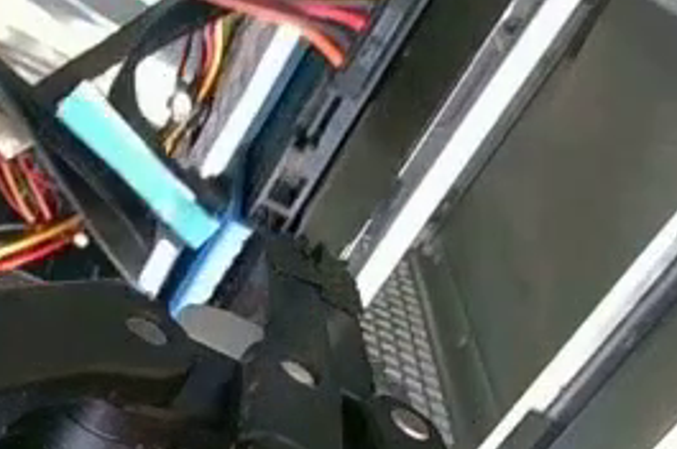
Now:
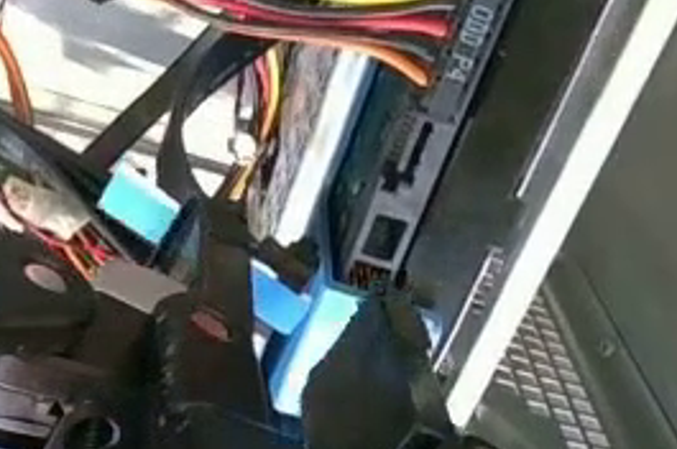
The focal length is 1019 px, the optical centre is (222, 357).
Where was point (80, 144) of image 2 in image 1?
[32, 78]
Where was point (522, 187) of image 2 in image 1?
[403, 167]
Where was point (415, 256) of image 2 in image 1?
[309, 208]
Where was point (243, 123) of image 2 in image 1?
[184, 85]
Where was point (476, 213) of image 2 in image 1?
[364, 179]
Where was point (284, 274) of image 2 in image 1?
[201, 199]
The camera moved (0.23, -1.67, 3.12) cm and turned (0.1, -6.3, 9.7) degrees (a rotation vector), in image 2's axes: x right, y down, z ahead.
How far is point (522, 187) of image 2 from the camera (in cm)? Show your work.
Same point in image 1: (403, 167)
Lens distortion: small
Without the rotation = (403, 167) rotated by (-0.1, 6.3, -9.7) degrees = (485, 126)
Parallax in y = 126 − 187 = -61 px
Pixels from centre = 126 − 357 = -231 px
Depth = (focal length × move down − pixels from centre × move ahead) / parallax = (1019 × (-1.67) − (-231) × 3.12) / (-61) = (-1701.73 − (-720.72)) / (-61) = -981.01 / (-61) = 16.1 cm
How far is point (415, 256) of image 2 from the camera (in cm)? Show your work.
Same point in image 1: (309, 208)
Lens distortion: small
Without the rotation = (309, 208) rotated by (-0.1, 6.3, -9.7) degrees = (396, 185)
Parallax in y = 185 − 256 = -71 px
Pixels from centre = 185 − 357 = -172 px
Depth = (focal length × move down − pixels from centre × move ahead) / parallax = (1019 × (-1.67) − (-172) × 3.12) / (-71) = (-1701.73 − (-536.64)) / (-71) = -1165.09 / (-71) = 16.4 cm
